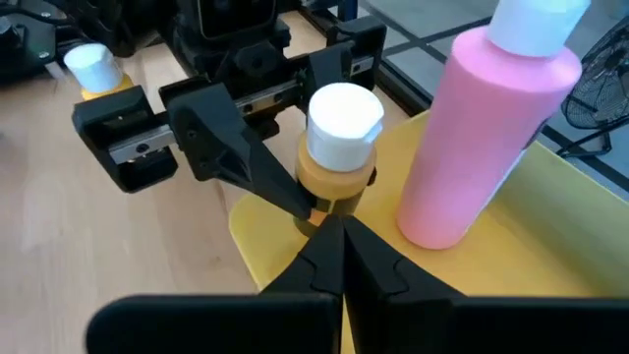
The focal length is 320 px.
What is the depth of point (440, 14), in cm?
223.9
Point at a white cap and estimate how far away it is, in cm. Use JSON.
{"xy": [346, 111], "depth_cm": 11.7}
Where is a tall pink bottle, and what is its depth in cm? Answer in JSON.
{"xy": [512, 74], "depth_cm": 11.0}
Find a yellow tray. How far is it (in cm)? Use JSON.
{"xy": [543, 247], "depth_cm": 21.3}
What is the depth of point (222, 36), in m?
0.168
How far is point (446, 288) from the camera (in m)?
0.062
